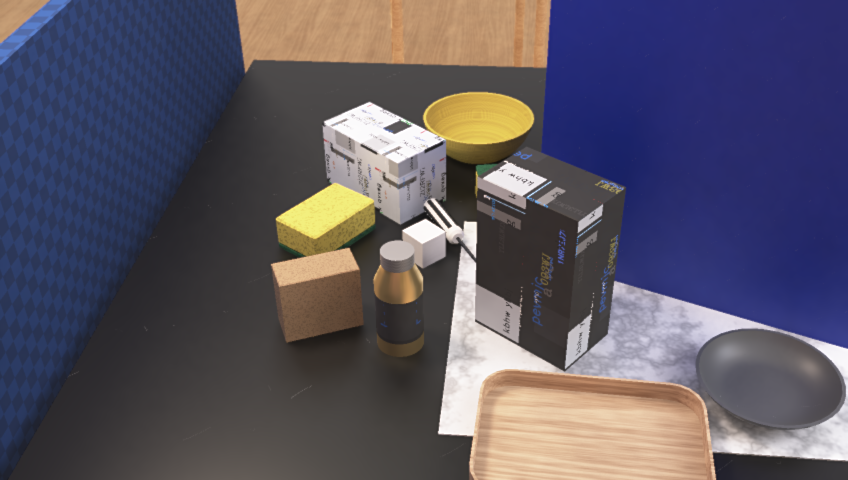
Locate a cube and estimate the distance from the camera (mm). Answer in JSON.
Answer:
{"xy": [426, 242], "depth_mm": 955}

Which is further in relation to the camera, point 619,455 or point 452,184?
point 452,184

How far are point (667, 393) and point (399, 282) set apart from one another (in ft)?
0.807

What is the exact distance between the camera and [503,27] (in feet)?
10.780

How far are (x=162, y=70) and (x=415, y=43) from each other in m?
2.163

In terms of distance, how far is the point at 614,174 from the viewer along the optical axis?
88.1 cm

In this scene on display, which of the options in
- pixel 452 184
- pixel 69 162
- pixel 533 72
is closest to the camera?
pixel 69 162

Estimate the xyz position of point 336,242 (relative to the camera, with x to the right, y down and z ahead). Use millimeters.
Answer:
(-91, 3, 983)

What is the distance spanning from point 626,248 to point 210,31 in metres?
0.651

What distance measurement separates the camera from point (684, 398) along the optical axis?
0.796 metres

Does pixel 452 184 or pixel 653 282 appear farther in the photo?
pixel 452 184

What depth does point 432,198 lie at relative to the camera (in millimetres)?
1041

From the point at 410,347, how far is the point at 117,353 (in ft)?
0.886

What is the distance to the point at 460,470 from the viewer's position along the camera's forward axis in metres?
0.751

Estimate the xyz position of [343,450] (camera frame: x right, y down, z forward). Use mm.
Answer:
(-65, 171, 770)

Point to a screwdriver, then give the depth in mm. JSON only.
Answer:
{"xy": [446, 223], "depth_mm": 1001}

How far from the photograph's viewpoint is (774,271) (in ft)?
2.797

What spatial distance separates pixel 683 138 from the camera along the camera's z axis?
32.60 inches

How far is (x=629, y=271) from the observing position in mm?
930
